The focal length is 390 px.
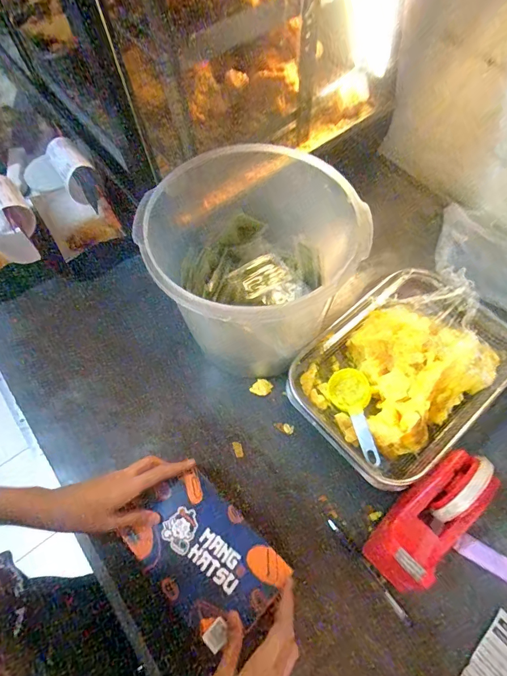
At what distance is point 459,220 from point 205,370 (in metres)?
0.462

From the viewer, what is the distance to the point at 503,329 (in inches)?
21.08

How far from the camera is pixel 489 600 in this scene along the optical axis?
1.475ft

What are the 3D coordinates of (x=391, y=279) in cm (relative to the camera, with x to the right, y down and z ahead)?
(20.5, -8.7, 58.6)

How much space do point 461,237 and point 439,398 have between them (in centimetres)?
26.2

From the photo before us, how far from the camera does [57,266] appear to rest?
25.78 inches

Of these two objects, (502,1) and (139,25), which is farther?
(502,1)

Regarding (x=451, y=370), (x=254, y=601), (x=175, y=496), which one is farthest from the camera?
(x=451, y=370)

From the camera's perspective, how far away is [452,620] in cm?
44.3

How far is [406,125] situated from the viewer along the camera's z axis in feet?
2.228

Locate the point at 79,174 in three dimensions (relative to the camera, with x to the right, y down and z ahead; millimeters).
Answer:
(-271, -255, 613)

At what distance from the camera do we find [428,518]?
1.405ft

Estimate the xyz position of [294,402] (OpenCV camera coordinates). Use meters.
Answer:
(0.055, 0.088, 0.532)

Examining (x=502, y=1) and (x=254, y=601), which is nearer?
(x=254, y=601)

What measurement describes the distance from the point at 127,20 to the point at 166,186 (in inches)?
6.98

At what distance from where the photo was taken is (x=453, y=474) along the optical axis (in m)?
0.434

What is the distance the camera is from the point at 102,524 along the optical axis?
1.401 ft

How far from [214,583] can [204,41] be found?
2.161 feet

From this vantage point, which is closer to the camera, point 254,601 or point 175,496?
point 254,601

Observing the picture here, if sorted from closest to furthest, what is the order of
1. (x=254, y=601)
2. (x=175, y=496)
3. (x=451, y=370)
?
(x=254, y=601) → (x=175, y=496) → (x=451, y=370)

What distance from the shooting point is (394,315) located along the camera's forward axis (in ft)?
1.839

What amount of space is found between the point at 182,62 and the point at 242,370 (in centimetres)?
43.7

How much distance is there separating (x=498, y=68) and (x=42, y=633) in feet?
2.960
